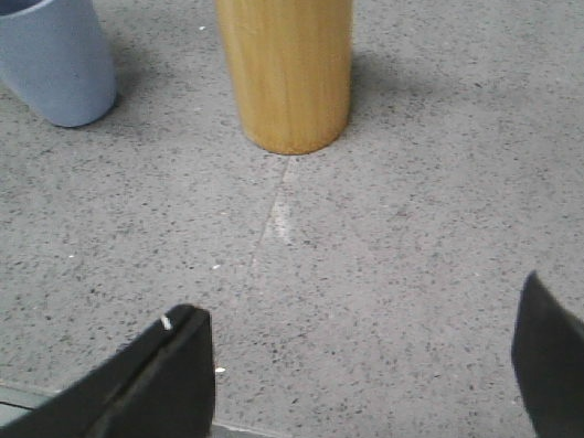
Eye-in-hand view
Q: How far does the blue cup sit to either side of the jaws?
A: About 18.3 centimeters to the left.
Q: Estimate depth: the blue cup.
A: Depth: 33.2 centimeters.
